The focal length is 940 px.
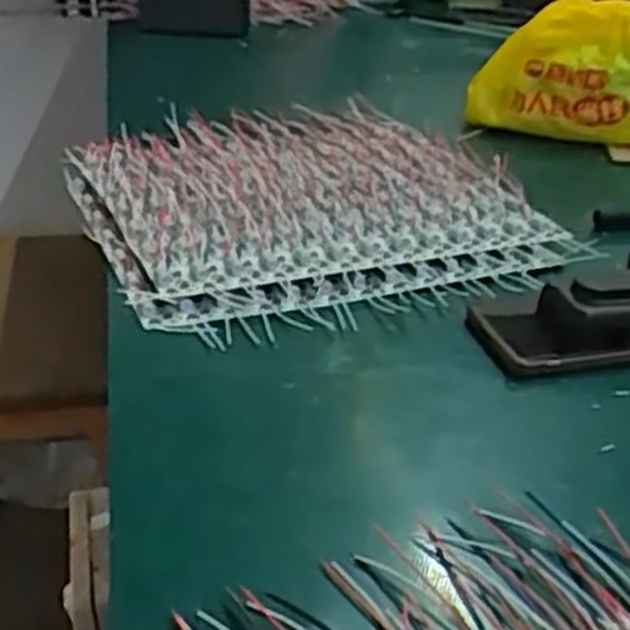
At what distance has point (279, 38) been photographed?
1135 millimetres

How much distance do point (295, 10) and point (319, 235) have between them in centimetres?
67.8

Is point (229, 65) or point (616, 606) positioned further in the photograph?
point (229, 65)

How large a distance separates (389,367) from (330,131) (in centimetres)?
32.7

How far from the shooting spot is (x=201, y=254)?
594 millimetres

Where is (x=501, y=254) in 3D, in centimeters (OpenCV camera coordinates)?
(12.4, -4.1, 62.6)

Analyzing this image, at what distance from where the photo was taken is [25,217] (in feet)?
4.64

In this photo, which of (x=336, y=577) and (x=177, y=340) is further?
(x=177, y=340)

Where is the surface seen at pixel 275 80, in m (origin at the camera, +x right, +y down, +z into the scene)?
(-0.048, -0.290, 1.186)

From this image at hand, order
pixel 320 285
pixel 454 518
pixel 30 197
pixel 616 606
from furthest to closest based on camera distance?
pixel 30 197
pixel 320 285
pixel 454 518
pixel 616 606

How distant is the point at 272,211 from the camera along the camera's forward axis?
0.65 m

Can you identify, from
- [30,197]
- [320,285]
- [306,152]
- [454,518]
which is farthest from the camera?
[30,197]

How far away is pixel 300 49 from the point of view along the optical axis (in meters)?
1.19

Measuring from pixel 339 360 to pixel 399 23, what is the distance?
799mm

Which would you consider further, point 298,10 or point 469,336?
point 298,10

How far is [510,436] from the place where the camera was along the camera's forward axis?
469 millimetres

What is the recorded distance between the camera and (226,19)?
1.13 m

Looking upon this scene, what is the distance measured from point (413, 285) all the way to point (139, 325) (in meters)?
0.17

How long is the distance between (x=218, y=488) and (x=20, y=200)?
108.8cm

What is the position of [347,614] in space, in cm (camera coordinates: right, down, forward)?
(1.2, 11.5, 35.7)

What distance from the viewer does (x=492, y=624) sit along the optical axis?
0.35 m

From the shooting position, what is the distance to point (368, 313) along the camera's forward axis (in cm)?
58.1

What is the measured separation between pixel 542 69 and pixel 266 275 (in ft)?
1.25
